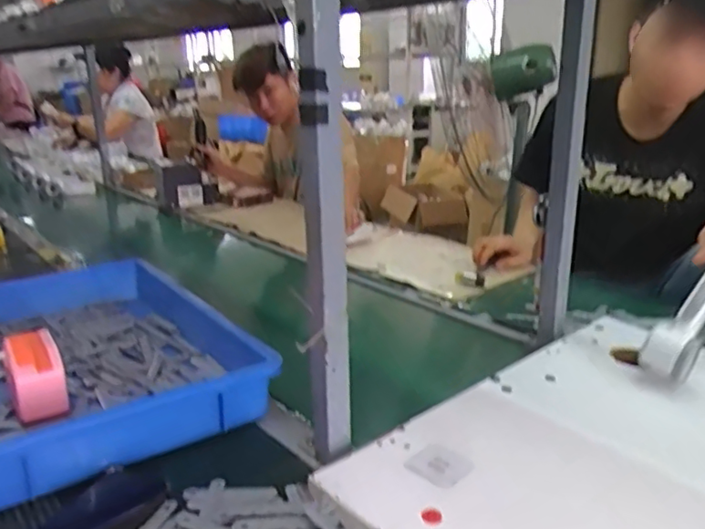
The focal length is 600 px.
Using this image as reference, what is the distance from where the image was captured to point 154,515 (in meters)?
0.57

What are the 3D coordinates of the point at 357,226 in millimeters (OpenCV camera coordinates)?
(12, -100, 1575)

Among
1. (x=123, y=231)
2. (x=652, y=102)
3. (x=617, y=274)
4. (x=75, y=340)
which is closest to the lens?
(x=75, y=340)

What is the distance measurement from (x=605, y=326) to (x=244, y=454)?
0.57 metres

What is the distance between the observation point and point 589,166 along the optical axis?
1.33 m

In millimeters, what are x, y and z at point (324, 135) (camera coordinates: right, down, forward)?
(-26, -119, 553)

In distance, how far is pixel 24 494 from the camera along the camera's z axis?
1.904ft

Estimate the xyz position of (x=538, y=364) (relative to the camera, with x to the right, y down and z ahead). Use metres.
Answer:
(0.249, 0.133, 0.801)

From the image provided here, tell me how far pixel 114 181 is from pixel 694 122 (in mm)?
2280

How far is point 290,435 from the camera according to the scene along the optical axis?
2.368 ft

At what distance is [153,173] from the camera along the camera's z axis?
2739 mm

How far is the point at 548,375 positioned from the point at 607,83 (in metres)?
0.76

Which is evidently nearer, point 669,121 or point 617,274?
point 669,121

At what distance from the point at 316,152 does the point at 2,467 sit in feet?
1.36

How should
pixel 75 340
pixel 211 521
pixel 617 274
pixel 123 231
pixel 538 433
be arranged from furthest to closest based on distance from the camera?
pixel 123 231 > pixel 617 274 > pixel 75 340 > pixel 538 433 > pixel 211 521

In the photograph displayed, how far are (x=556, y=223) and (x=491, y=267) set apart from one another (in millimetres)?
420

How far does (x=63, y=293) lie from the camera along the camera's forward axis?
1076mm

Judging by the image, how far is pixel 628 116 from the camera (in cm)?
124.8

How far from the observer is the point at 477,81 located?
188.2 cm

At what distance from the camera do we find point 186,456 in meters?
0.68

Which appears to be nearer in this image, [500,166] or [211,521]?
[211,521]

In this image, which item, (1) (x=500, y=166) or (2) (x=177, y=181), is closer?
(2) (x=177, y=181)

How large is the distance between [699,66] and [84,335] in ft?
3.89
